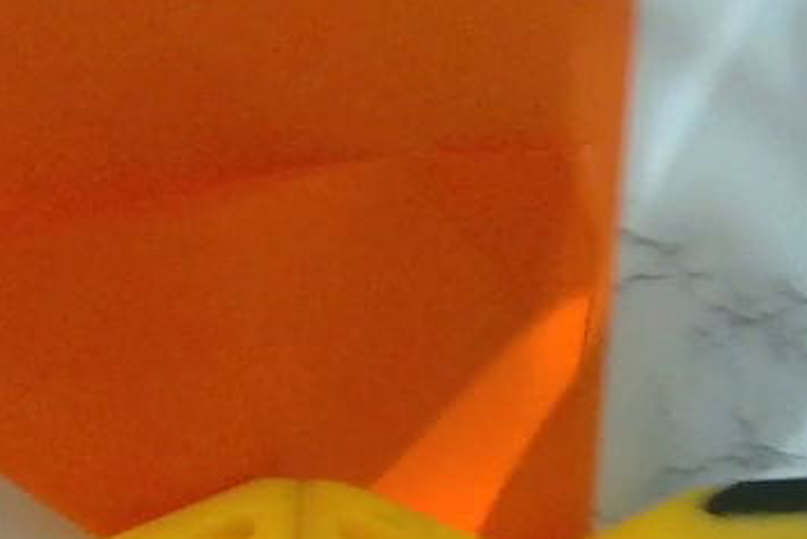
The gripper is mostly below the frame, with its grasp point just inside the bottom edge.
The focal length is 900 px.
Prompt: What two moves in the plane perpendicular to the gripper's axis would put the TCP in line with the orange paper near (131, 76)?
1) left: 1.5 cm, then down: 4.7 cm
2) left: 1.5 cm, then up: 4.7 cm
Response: 2)

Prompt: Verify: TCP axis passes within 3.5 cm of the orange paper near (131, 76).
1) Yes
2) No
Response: 2)

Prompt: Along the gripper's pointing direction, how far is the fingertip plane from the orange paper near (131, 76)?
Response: 0.8 cm.

